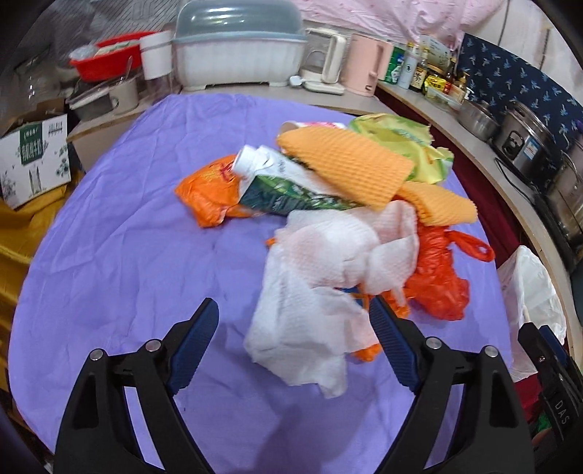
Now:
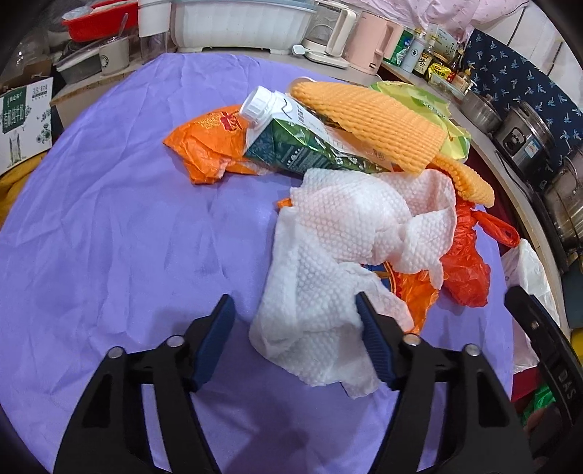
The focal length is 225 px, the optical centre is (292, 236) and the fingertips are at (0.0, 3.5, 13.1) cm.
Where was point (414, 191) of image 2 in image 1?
[383, 222]
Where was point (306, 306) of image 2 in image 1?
[287, 323]
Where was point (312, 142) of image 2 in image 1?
[290, 190]
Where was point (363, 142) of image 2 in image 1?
[334, 184]
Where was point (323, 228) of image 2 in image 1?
[300, 261]
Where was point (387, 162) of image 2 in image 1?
[357, 200]
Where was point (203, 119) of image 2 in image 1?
[205, 172]
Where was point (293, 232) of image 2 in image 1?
[279, 264]
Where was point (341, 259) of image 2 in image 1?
[316, 284]
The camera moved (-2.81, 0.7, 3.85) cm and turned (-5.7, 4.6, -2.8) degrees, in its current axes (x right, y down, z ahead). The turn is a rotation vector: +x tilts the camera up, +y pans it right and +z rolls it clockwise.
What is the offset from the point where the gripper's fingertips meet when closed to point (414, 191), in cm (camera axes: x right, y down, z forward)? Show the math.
Same point in image 1: (383, 222)
Lens distortion: too large to triangulate
Depth ≈ 15.1 cm
Right of the camera ≈ 9.3 cm
Down from the camera ≈ -3.4 cm
Offset = (right, down, depth) − fingertips = (9.3, -3.4, 15.1) − (0.0, 3.5, 13.1) = (9.3, -6.9, 2.0) cm
If I closed now, would that point be between the fingertips? no
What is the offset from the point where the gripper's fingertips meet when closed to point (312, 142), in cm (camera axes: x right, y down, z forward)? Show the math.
Same point in image 1: (290, 190)
Lens distortion: small
Without the rotation = (290, 190) rotated by (5.7, -4.6, 2.8) degrees = (274, 165)
Disparity in x = 274 − 312 = -38 px
Pixels from centre = 274 − 292 = -18 px
Depth = (focal length × move right − pixels from centre × move ahead) ÷ disparity = (225 × (-2.81) − (-18) × 3.85) ÷ (-38) = (-632.25 − (-69.3)) ÷ (-38) = -562.95 ÷ (-38) = 14.8 cm
Right of the camera ≈ 1.4 cm
Down from the camera ≈ -6.6 cm
Offset = (right, down, depth) − fingertips = (1.4, -6.6, 14.8) − (0.0, 3.5, 13.1) = (1.4, -10.1, 1.7) cm
If I closed now, would that point be between the fingertips? no
